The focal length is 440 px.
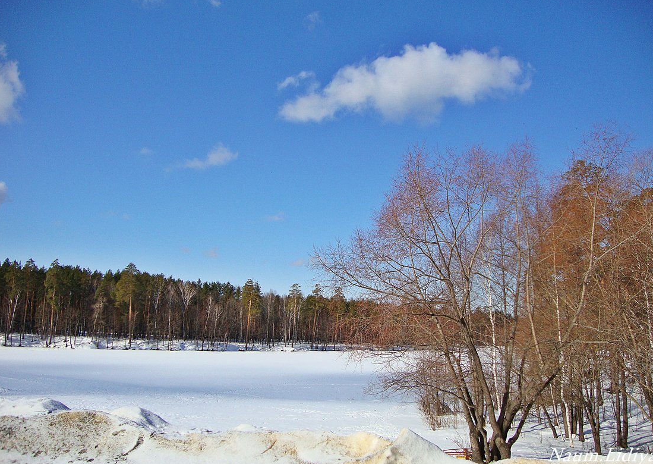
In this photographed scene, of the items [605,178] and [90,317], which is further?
[90,317]

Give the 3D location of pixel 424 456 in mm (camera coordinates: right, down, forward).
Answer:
(1175, 2689, 5339)

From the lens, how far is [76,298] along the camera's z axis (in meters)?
72.2

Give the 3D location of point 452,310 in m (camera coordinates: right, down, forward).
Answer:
(2.50, 1.56, 8.85)

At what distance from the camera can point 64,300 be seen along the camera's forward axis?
67.8 meters

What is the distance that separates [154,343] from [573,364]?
6872 cm

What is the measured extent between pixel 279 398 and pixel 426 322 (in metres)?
17.0

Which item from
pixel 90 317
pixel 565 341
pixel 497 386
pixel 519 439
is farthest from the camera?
pixel 90 317

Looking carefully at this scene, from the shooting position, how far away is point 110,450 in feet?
19.4

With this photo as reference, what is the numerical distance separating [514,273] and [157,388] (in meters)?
22.7

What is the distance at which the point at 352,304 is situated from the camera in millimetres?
9691

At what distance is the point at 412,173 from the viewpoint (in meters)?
9.30

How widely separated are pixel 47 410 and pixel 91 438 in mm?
1555

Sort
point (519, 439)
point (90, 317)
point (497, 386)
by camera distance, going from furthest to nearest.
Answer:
point (90, 317) > point (519, 439) > point (497, 386)

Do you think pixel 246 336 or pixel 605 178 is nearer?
pixel 605 178

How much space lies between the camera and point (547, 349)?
27.9 feet

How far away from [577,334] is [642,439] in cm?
994

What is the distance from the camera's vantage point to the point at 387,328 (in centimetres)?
852

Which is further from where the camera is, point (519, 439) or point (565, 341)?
point (519, 439)

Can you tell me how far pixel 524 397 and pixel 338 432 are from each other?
805 centimetres

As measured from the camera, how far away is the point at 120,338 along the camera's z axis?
72791 millimetres

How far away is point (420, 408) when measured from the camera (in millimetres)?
18632

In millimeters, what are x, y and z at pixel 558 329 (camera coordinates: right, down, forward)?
(4373, 1841, 8396)
